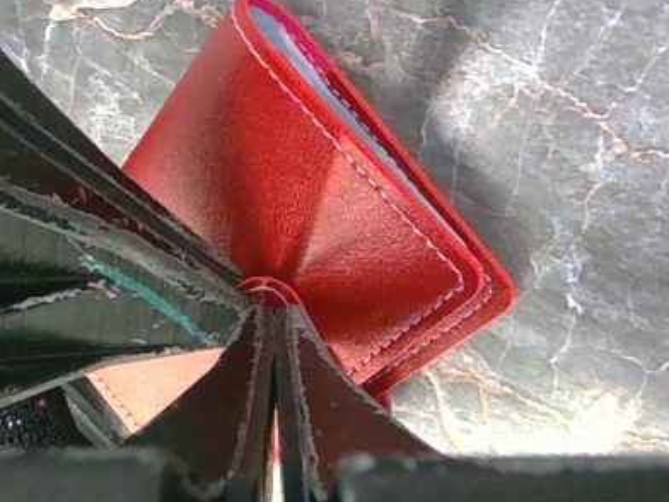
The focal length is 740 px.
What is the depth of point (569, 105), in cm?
12.6
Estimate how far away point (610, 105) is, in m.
0.122
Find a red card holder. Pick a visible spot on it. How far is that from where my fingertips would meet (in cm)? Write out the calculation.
Where the fingertips would meet: at (277, 321), depth ≈ 14.9 cm
Red card holder: at (268, 156), depth ≈ 14.7 cm
Forward = object depth − fingertip depth = 14.7 − 14.9 = -0.2 cm
Right of the fingertips ≈ -0.2 cm
Down from the fingertips ≈ -3.3 cm
Straight-line distance = √(forward² + right² + down²) = √((-0.2)² + (-0.2)² + (-3.3)²) = 3.3 cm
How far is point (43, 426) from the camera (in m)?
0.214
